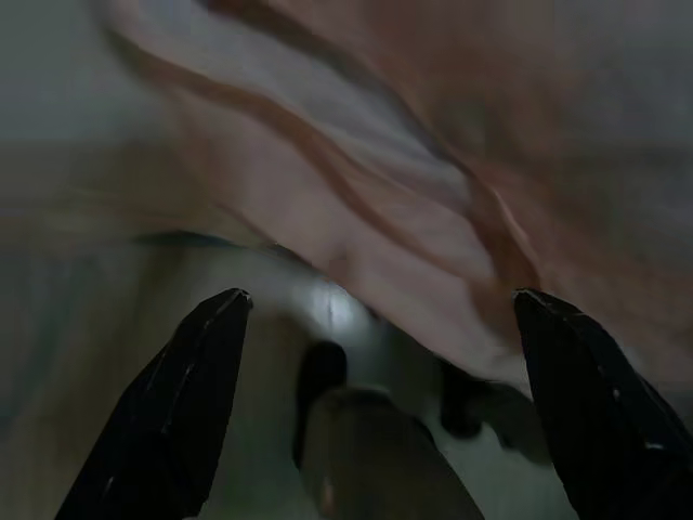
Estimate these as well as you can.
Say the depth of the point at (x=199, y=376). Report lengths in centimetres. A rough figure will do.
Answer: About 8 centimetres from the camera.
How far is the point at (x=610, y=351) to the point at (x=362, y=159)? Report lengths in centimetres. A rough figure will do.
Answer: It's about 16 centimetres.
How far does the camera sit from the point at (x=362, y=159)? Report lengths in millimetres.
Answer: I'd say 222 millimetres.
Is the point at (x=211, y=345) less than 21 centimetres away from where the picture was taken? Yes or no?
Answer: Yes
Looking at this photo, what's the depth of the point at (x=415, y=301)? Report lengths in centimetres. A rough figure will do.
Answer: It's 26 centimetres away.
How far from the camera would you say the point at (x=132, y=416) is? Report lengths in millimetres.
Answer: I'd estimate 69 millimetres.
